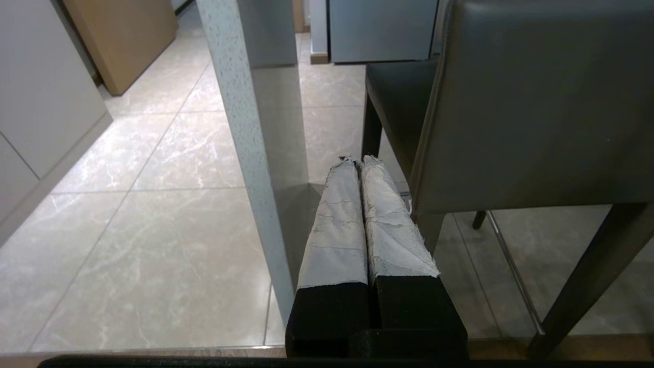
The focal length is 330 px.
**Question:** Compute the depth of the surface at 567,178 in camera coordinates. Report lengths in centimetres. Format: JSON
**Answer:** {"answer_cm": 41.0}

**Question:** Report the depth value at the surface at 23,194. Report lengths in centimetres. Format: JSON
**Answer:** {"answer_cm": 120.0}

**Question:** So which is further, the surface at 507,179 or the surface at 428,53? Format: JSON
**Answer:** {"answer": "surface at 428,53"}

**Question:** what is distance of the surface at 600,216 to the camera
Report lengths in centimetres. Format: JSON
**Answer:** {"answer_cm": 114.2}

**Question:** How far does the surface at 140,336 lie from the point of view of this shot, in centimetres? Format: JSON
**Answer:** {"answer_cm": 88.0}

**Question:** How much distance separates the camera from the surface at 79,143, in centimetres? Format: JSON
**Answer:** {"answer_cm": 147.6}

